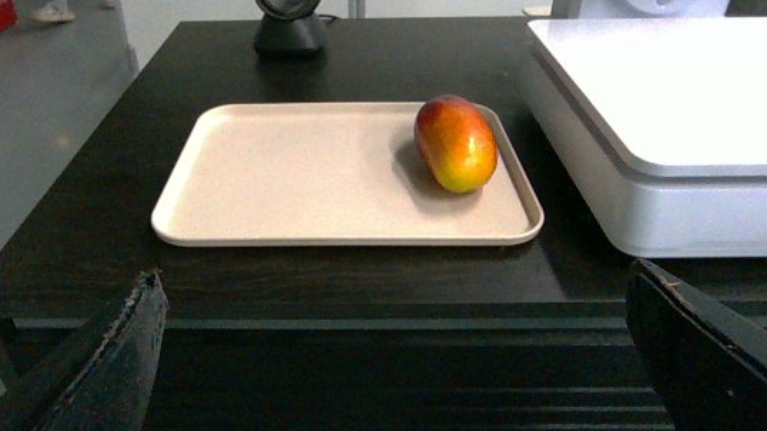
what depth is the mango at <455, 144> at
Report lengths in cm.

45.7 cm

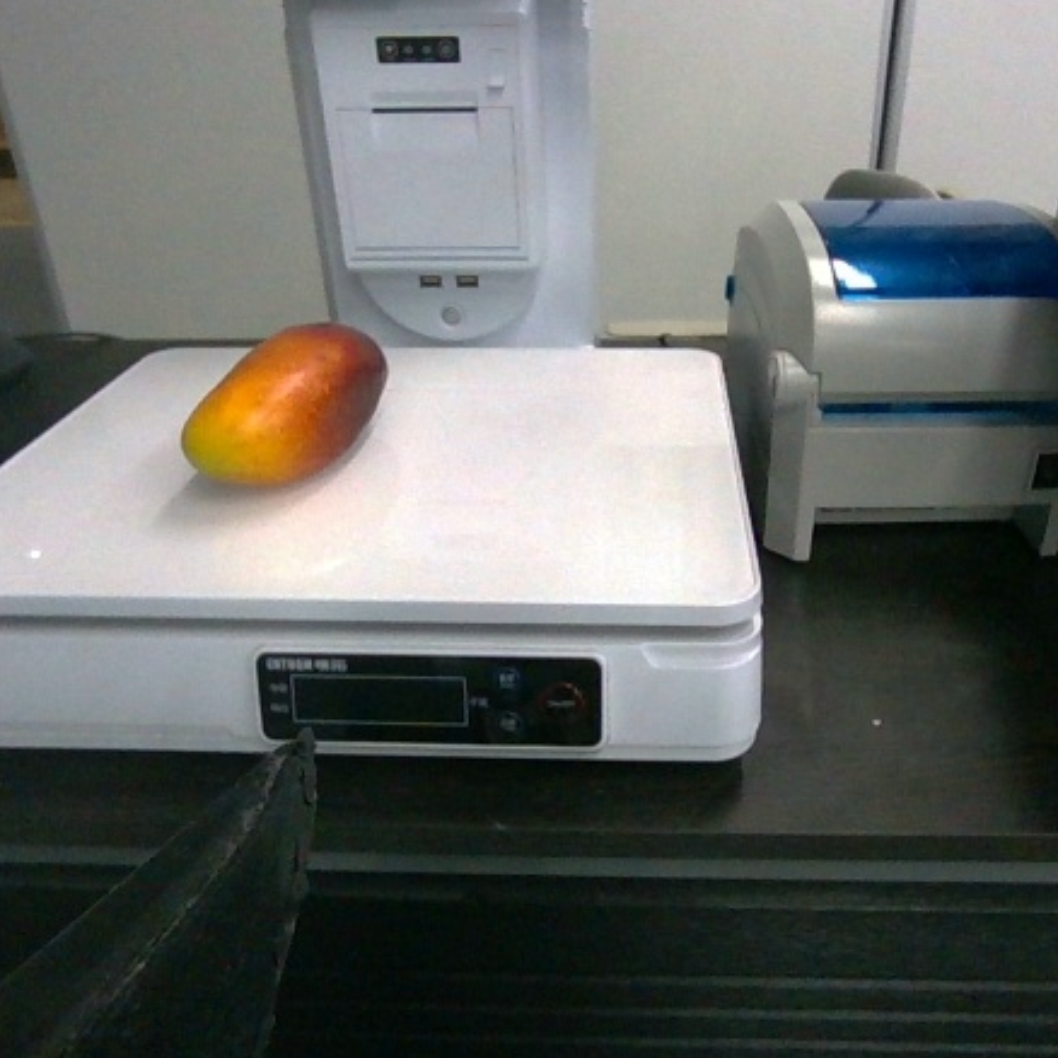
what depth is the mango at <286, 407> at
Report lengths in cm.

41.6 cm

